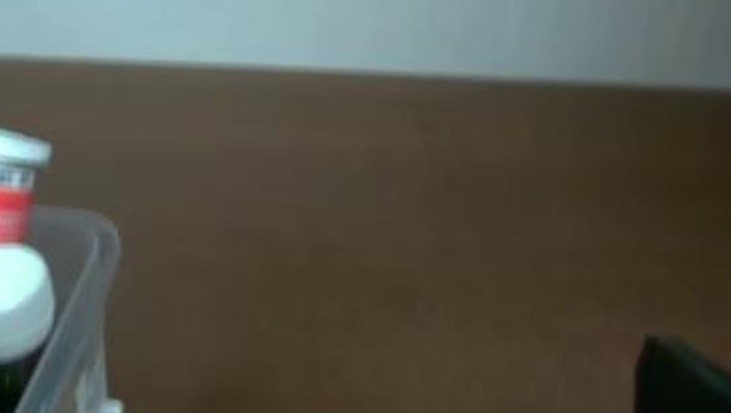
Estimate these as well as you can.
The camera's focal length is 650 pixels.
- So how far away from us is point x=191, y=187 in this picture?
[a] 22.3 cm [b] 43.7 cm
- [b] 43.7 cm
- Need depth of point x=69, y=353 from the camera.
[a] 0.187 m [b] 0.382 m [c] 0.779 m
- [a] 0.187 m
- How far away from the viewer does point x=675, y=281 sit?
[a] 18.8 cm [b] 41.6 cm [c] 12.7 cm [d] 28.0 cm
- [b] 41.6 cm
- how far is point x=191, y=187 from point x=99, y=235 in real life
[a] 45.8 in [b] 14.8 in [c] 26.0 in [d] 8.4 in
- [d] 8.4 in
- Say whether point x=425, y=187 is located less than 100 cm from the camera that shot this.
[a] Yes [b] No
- [a] Yes
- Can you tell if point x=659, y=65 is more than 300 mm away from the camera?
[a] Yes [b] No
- [a] Yes
